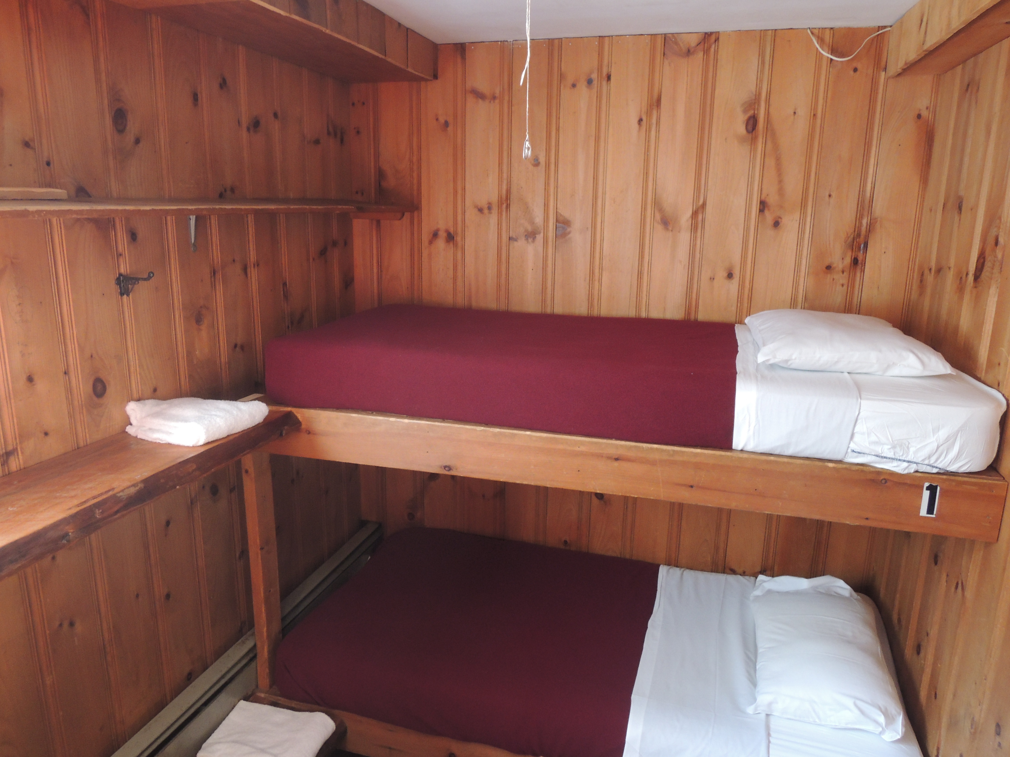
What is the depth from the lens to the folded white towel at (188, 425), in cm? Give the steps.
Edges: (126, 412), (268, 412)
Real size parallel to the image plane ≈ 36.8 cm
Size in the image = 268 - 126 = 142 px
Focal length ≈ 700 px
Distance from the camera = focal length · real size / size in the image = 700 · 36.8 / 142 = 181.4 cm
